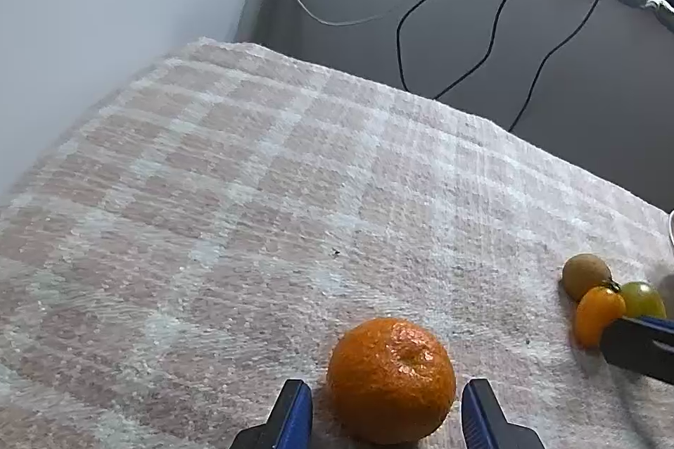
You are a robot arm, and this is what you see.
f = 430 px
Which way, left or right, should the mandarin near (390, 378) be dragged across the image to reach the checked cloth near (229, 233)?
left
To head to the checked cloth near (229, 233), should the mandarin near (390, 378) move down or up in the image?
up
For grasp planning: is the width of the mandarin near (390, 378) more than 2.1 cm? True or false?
true
